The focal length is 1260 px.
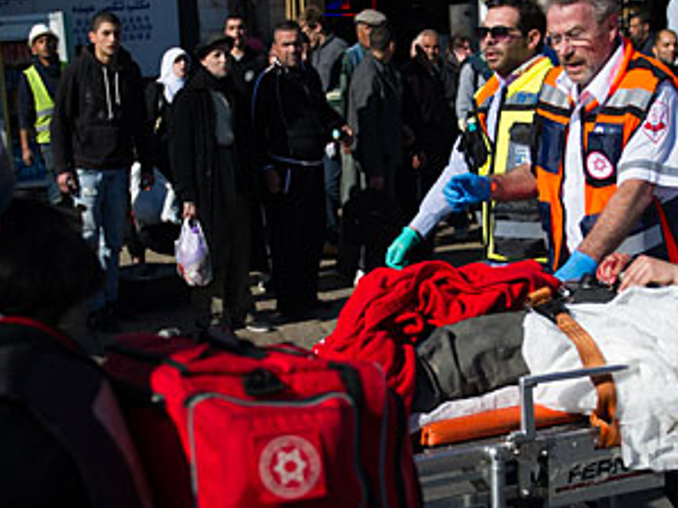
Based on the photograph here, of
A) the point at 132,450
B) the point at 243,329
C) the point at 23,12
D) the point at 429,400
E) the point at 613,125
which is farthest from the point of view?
the point at 23,12

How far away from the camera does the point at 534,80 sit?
210 inches

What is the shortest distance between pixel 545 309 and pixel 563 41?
1457mm

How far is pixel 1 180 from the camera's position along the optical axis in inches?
64.5

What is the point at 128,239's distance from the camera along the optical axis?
34.2 feet

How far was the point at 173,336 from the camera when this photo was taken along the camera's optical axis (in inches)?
74.4

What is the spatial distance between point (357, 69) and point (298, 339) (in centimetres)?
263

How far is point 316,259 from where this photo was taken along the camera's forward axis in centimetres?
947

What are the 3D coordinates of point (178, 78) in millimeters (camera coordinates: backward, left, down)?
(-9952, 1265, -1379)

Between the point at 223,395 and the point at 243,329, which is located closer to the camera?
the point at 223,395

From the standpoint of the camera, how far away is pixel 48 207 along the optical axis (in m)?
1.73

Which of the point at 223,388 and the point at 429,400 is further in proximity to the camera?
the point at 429,400

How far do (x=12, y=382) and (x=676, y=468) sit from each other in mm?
2124

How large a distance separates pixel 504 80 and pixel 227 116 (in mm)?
3042

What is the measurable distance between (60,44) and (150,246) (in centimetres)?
233

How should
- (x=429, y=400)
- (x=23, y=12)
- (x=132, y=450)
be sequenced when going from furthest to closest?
(x=23, y=12) > (x=429, y=400) > (x=132, y=450)

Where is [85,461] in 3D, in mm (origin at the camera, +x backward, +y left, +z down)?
(-1447, 293, 240)

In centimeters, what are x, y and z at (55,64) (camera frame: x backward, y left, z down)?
(-1012, 226, -151)

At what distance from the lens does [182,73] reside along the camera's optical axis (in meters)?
9.95

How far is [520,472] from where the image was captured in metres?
3.10

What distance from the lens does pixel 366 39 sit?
410 inches

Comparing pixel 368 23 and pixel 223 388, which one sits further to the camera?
pixel 368 23

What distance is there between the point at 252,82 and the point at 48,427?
812 cm
